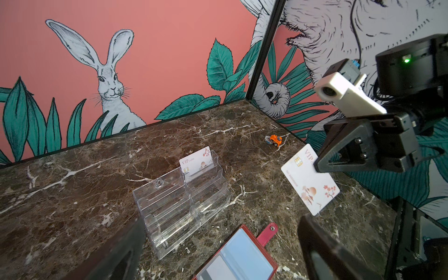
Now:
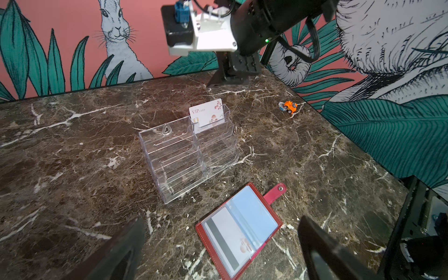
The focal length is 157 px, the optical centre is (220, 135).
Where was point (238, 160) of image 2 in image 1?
[230, 201]
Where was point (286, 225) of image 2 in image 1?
[282, 268]
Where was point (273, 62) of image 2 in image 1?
[257, 97]
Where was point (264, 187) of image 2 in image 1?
[257, 228]
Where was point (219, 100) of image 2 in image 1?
[207, 147]
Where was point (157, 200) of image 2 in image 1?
[151, 256]
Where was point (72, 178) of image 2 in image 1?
[65, 242]
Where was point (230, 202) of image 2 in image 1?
[224, 249]
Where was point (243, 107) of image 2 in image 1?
[232, 145]
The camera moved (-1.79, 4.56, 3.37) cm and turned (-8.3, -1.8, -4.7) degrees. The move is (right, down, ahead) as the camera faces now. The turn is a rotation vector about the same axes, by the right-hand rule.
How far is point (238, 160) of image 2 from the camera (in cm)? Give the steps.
Same point in image 1: (230, 201)
Lens distortion: small, but non-square pixels can throw off triangulation
Estimated depth ~ 41.5 cm
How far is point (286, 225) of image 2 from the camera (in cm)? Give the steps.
Same point in image 1: (282, 268)
Lens distortion: small, but non-square pixels can throw off triangulation
Estimated depth ~ 34.1 cm
